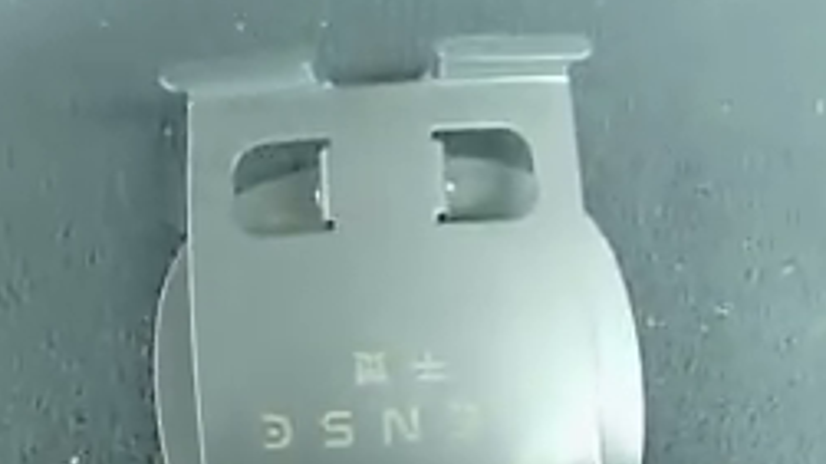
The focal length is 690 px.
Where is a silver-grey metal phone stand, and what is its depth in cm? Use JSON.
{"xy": [399, 386], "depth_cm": 9.9}
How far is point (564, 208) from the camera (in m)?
0.102
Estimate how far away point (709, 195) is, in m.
0.122
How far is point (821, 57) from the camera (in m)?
0.123
